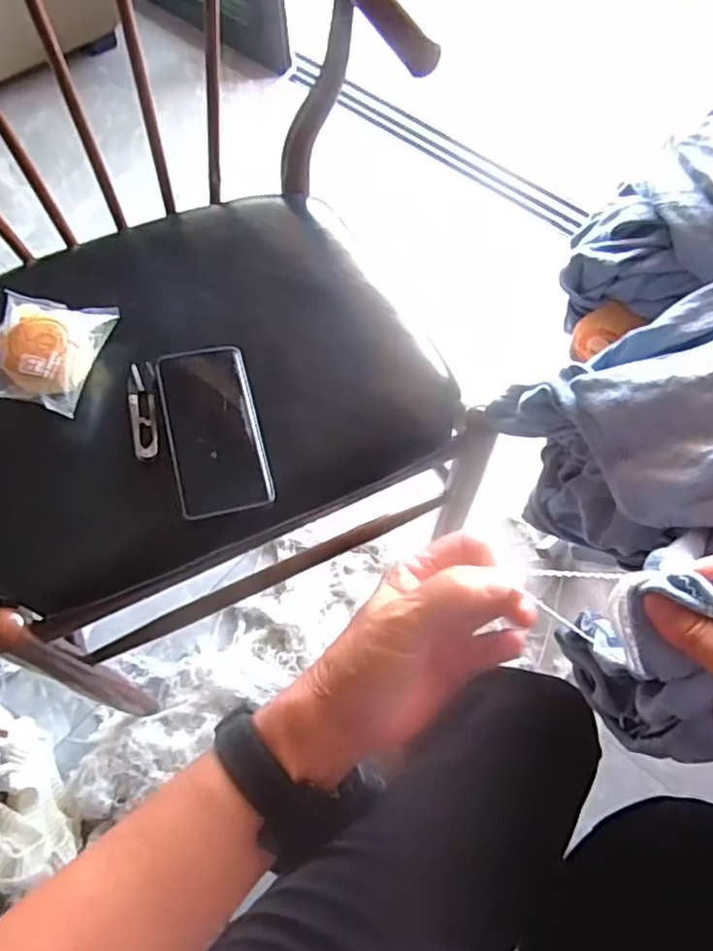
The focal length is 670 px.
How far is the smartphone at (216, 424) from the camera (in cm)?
58.6
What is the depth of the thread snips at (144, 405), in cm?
59.4
